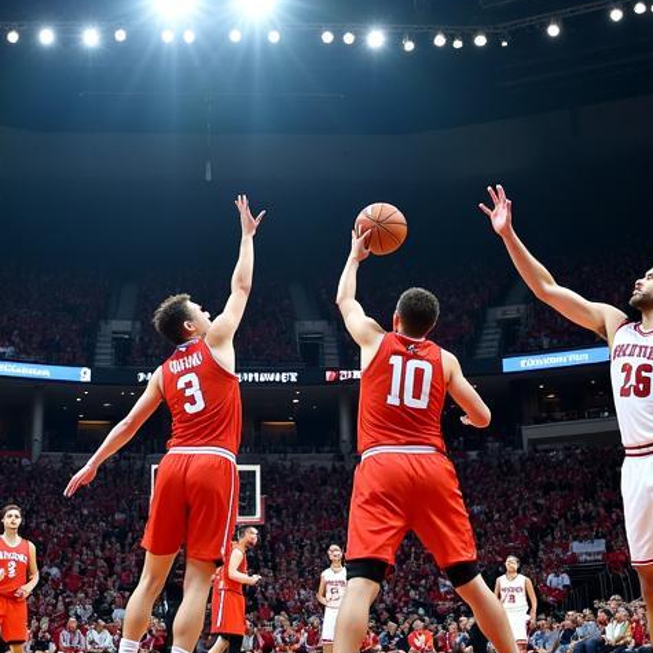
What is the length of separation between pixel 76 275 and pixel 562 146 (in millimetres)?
15881

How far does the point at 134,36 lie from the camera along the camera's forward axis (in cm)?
2537

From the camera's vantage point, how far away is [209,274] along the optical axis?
35295 mm

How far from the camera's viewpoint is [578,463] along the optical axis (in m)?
28.9

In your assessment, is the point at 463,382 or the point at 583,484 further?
the point at 583,484

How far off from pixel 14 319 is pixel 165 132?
7510 mm

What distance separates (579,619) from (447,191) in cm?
1730

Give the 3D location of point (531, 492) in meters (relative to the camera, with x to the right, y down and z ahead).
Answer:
(5.28, 4.30, 28.50)

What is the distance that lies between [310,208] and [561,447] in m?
11.1

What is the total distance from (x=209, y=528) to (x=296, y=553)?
822 inches

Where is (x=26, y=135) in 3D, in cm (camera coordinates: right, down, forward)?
(-948, -605, 3340)

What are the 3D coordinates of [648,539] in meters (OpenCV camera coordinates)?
(1.53, 1.01, 5.28)

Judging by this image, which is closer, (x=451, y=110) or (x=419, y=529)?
(x=419, y=529)

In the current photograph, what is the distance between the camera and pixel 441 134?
3411 centimetres

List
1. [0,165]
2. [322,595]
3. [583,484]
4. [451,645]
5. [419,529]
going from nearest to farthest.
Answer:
[419,529] < [322,595] < [451,645] < [583,484] < [0,165]

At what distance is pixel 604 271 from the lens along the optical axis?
32.7m

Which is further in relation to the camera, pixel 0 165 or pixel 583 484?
pixel 0 165

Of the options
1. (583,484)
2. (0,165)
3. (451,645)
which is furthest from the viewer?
(0,165)

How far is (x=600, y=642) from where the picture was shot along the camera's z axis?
18.2 meters

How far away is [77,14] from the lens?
81.3 feet

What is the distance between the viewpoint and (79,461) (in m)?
31.2

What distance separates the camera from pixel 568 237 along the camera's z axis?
35058 millimetres

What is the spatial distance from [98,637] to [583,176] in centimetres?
2152
